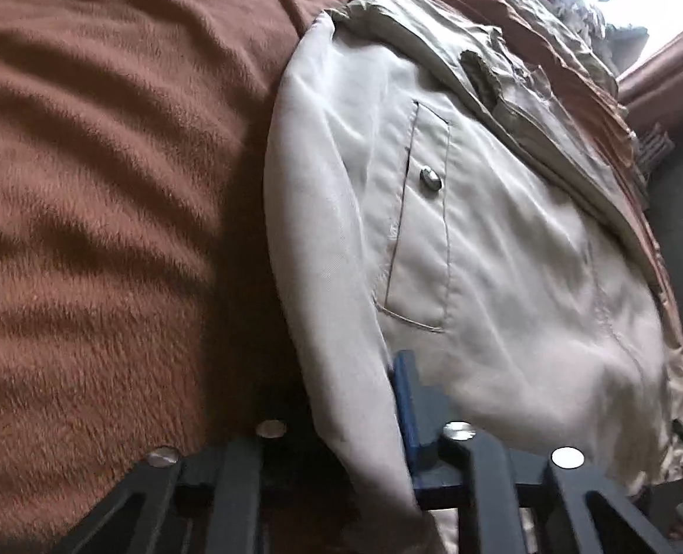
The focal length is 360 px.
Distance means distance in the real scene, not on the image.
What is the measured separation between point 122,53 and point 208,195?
89 mm

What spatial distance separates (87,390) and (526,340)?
186mm

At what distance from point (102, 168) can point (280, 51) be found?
0.430 feet

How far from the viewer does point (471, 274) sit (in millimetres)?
161

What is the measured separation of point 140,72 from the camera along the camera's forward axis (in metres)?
0.120

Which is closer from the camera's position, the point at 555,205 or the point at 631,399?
the point at 631,399

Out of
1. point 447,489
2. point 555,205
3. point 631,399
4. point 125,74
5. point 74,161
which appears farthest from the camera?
point 555,205

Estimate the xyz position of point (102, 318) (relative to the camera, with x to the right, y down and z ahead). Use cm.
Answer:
(-6.5, 1.2, 8.3)

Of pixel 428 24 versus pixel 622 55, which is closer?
pixel 428 24

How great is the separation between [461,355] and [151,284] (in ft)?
0.359

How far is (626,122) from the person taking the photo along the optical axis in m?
1.306

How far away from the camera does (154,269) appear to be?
9.7 centimetres

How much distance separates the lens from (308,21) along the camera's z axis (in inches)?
8.33

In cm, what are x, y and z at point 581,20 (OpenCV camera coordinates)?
(119.5, -129.9, 118.4)

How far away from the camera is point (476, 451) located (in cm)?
7.1

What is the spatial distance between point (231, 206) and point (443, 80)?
0.782ft

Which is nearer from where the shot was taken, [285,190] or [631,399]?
[285,190]

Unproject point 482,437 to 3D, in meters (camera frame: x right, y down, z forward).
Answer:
(0.033, 0.039, 0.076)

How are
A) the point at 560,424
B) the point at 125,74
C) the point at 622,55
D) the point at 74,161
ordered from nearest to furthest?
1. the point at 74,161
2. the point at 125,74
3. the point at 560,424
4. the point at 622,55

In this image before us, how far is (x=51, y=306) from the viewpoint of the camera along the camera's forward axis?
74 mm

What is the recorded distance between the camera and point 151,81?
122 mm

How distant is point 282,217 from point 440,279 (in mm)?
71

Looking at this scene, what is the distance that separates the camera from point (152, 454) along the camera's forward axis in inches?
2.82
